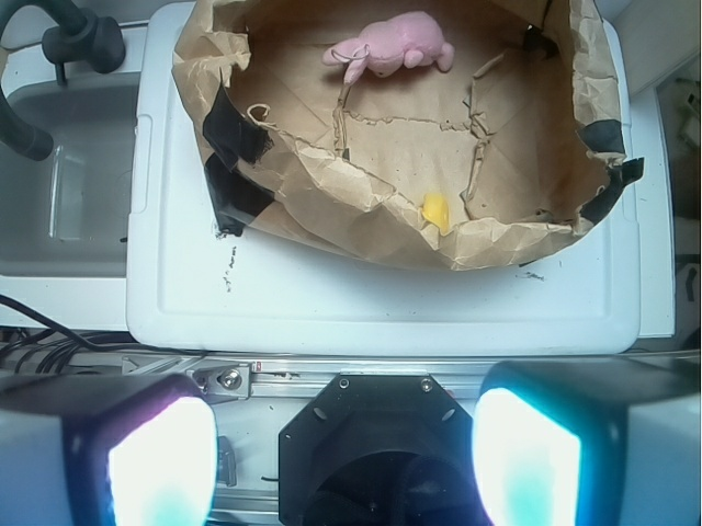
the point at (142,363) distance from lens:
29 cm
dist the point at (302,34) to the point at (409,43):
9 cm
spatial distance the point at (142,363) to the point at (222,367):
7 cm
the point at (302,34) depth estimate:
28 cm
